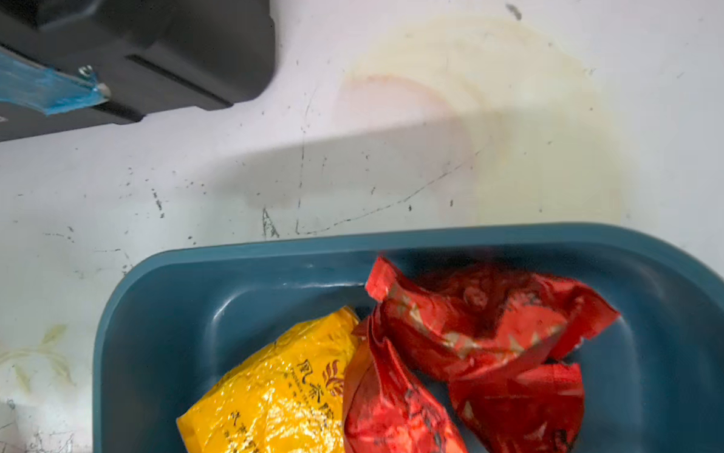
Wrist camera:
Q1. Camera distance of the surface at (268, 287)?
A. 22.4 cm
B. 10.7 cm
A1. A

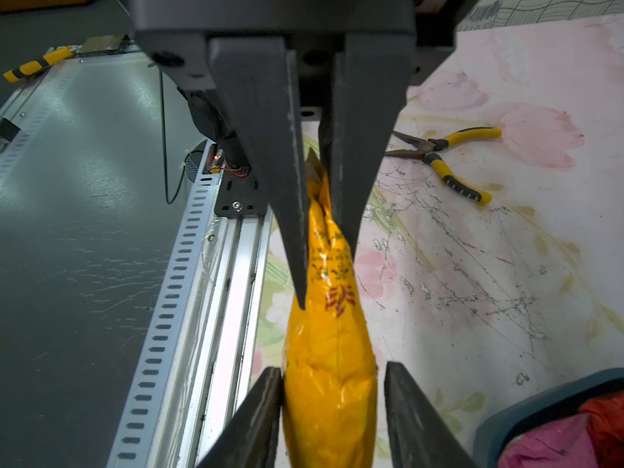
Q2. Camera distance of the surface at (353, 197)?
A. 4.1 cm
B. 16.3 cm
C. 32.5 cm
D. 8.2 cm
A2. D

